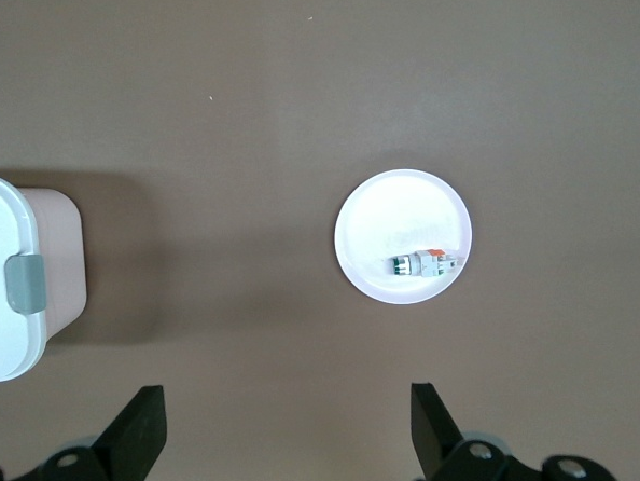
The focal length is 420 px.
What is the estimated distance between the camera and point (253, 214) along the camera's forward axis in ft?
1.916

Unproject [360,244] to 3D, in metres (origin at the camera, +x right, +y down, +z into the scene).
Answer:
(0.056, 0.005, 0.582)

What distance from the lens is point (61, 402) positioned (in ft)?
2.088

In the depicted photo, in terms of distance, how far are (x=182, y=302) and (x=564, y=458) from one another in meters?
0.569

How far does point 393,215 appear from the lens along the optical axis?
576 mm

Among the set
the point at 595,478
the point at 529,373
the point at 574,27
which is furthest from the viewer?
the point at 529,373

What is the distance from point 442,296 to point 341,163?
9.30 inches

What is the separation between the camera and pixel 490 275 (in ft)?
1.934

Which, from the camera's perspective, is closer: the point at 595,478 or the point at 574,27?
the point at 595,478

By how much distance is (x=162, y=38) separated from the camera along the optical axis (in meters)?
0.550

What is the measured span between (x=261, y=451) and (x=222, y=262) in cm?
30.1

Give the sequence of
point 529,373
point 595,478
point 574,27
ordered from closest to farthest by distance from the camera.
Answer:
point 595,478 → point 574,27 → point 529,373

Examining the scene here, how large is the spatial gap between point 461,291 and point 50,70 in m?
0.647

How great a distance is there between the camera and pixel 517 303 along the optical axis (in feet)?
1.952

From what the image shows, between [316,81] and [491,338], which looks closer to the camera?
[316,81]

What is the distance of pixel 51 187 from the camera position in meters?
0.584

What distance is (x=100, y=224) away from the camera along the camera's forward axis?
1.938 feet

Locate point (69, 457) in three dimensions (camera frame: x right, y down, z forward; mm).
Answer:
(-63, 55, 103)

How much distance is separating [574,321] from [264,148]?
0.505m

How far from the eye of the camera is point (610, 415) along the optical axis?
617mm

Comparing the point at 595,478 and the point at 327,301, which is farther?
the point at 327,301

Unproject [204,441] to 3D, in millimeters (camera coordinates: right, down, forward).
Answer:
(-179, 311, 640)
